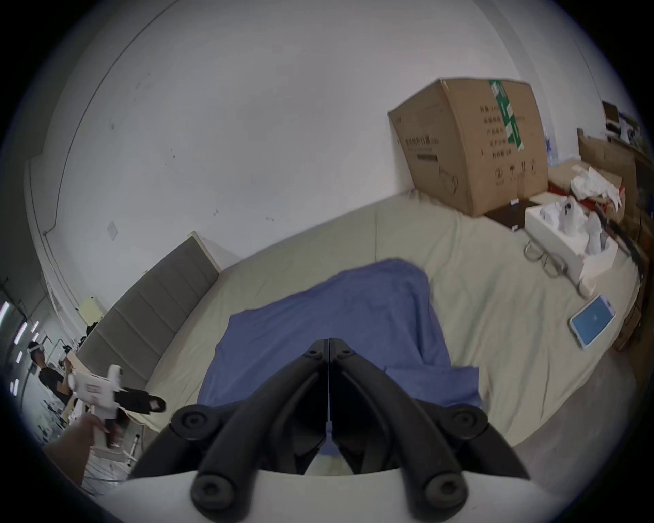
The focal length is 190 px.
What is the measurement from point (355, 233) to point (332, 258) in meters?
0.184

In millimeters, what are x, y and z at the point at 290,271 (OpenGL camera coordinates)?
(-157, -40, -811)

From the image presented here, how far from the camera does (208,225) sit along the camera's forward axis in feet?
3.976

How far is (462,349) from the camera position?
26.3 centimetres

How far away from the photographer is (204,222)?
1.202 meters

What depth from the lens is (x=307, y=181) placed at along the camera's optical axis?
1.082 meters

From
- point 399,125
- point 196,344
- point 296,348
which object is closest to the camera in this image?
point 296,348

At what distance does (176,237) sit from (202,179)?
56.3 cm

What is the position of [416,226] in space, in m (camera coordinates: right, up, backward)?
(0.340, 0.134, -0.677)

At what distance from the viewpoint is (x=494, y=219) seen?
49.6 centimetres

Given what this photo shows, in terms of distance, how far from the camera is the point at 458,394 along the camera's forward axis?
0.674 feet

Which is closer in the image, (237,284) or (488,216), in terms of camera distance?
(488,216)

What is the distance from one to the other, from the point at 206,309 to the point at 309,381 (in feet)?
3.403

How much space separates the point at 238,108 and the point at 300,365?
1327 mm

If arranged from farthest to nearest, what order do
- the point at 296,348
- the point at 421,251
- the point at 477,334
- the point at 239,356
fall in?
the point at 421,251, the point at 239,356, the point at 296,348, the point at 477,334

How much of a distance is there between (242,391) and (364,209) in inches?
40.98

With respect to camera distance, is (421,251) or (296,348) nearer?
(296,348)

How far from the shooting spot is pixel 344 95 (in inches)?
32.12

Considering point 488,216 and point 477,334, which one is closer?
point 477,334

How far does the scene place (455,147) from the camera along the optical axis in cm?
48.5

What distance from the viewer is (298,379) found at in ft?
0.234

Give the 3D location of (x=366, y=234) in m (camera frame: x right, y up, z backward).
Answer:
(0.166, 0.113, -0.792)

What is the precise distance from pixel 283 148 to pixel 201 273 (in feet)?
3.211
